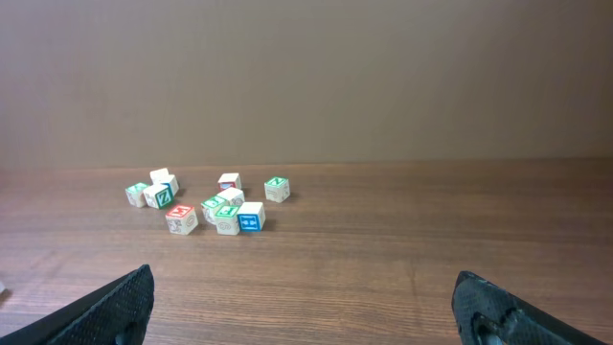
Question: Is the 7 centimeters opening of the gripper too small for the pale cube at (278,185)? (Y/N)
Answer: N

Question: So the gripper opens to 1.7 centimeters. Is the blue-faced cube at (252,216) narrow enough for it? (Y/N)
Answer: N

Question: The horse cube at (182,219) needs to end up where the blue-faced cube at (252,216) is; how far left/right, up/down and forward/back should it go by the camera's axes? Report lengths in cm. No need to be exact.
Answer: 10 centimeters right, then 1 centimeter up, then 1 centimeter back

